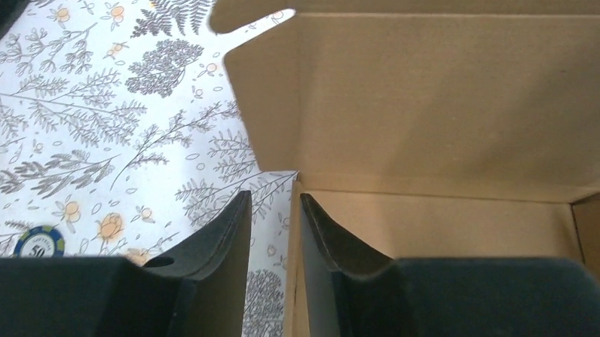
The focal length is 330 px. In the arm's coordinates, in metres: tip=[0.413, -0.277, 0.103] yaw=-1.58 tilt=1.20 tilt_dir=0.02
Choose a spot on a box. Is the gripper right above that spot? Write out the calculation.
Box: pixel (417, 91)
Going straight down, the gripper lands at: (287, 226)
Offset right in the picture ≈ 0.060 m
Offset up in the picture ≈ 0.040 m
Picture right, in the arm's axes = (cos(yaw), sin(yaw)) = (cos(-1.58), sin(-1.58)) = (-0.009, -1.000)
Picture up, in the arm's axes = (-sin(yaw), cos(yaw)) = (1.000, -0.009)
Move = offset right × picture right + offset up × picture up = 0.060 × (-0.009, -1.000) + 0.040 × (1.000, -0.009) = (0.039, -0.060) m
Target = tip + move = (0.413, -0.277) + (0.039, -0.060) = (0.452, -0.337) m
Distance to move = √(0.039² + (-0.060)²) = 0.072 m
Lined up (within 0.02 m)? 0.072 ≥ 0.02, so no
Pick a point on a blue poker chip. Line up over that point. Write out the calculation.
Blue poker chip: pixel (41, 242)
Going straight down, the gripper lands at: (287, 226)
Offset right in the picture ≈ -0.192 m
Offset up in the picture ≈ -0.011 m
Picture right, in the arm's axes = (cos(yaw), sin(yaw)) = (cos(-1.58), sin(-1.58)) = (-0.009, -1.000)
Picture up, in the arm's axes = (-sin(yaw), cos(yaw)) = (1.000, -0.009)
Move = offset right × picture right + offset up × picture up = -0.192 × (-0.009, -1.000) + (-0.011) × (1.000, -0.009) = (-0.009, 0.192) m
Target = tip + move = (0.413, -0.277) + (-0.009, 0.192) = (0.404, -0.085) m
Distance to move = √((-0.009)² + 0.192²) = 0.192 m
Lined up already (within 0.02 m)? 0.192 ≥ 0.02, so no
